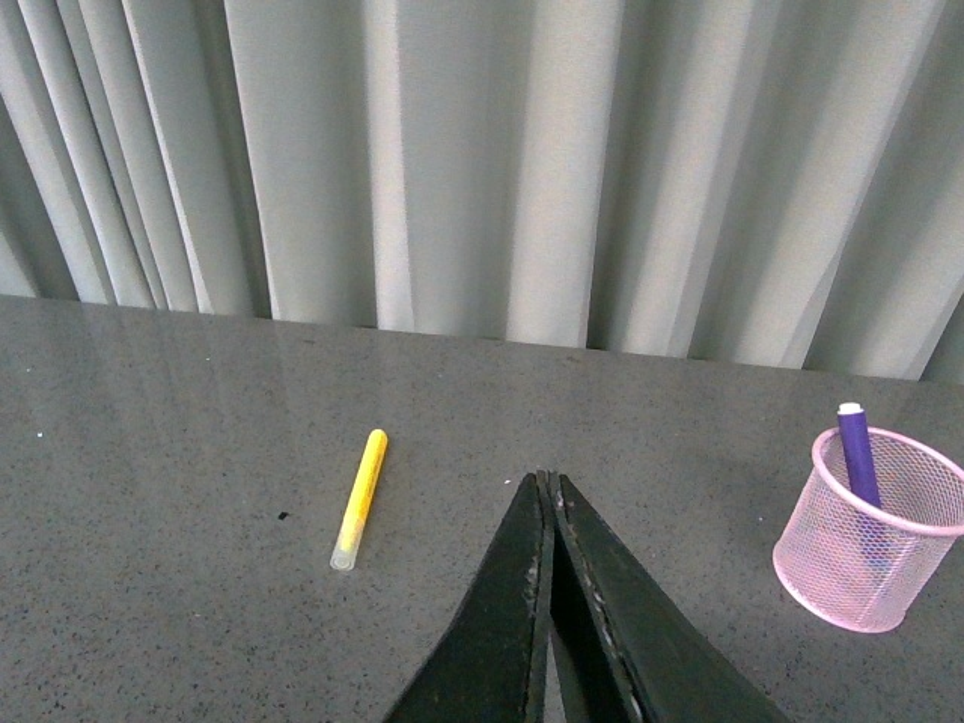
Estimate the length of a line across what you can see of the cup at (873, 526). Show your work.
Real size ≈ 12.6 cm
Edges: (836, 626), (907, 438)
Apparent size = √((907 − 836)² + (626 − 438)²) = 201 px
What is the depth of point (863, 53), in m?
0.483
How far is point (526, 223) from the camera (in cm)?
59.3
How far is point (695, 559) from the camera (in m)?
0.412
